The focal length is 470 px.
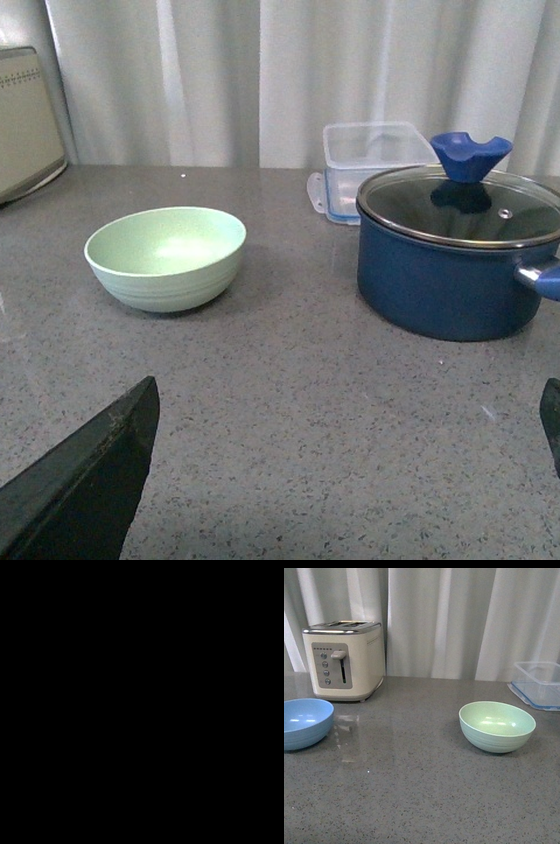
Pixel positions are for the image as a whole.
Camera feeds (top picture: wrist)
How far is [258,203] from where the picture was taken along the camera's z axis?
61.2 centimetres

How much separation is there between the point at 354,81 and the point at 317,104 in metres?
0.062

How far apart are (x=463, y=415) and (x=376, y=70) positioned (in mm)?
538

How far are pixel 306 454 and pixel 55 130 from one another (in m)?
0.659

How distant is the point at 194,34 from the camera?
65.3 centimetres

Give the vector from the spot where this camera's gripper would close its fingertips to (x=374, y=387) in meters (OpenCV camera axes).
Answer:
(0.050, 0.048, 0.209)

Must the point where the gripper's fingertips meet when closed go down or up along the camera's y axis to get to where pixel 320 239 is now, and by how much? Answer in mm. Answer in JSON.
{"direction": "up", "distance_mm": 68}

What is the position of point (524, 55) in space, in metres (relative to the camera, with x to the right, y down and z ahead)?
(0.331, -0.304, 0.611)

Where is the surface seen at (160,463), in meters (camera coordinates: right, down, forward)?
(-0.067, 0.104, 0.263)

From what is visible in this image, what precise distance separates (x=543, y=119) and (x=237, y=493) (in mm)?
696

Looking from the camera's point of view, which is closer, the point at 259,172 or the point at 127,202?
the point at 127,202

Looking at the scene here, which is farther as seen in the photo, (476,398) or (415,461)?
(476,398)

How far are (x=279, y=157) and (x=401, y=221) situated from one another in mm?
447

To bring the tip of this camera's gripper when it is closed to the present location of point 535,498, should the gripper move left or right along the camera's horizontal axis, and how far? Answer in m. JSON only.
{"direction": "right", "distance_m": 0.120}

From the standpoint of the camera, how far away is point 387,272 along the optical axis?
1.143 feet

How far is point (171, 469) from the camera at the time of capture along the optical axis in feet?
0.848

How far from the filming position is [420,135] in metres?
0.657

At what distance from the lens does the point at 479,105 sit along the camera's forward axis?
65.3cm

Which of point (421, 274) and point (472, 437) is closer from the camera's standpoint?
point (472, 437)

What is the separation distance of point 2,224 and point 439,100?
1.998ft

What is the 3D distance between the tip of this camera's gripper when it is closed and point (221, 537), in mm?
165

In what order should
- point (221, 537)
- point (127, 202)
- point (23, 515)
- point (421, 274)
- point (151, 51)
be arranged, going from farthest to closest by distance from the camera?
point (151, 51)
point (127, 202)
point (421, 274)
point (221, 537)
point (23, 515)

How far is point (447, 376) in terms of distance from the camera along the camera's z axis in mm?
316

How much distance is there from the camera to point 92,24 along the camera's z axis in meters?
0.661

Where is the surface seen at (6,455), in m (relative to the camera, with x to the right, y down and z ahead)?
(-0.157, 0.101, 0.272)

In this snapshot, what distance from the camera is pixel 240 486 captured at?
247 millimetres

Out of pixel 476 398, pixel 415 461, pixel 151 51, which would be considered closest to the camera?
pixel 415 461
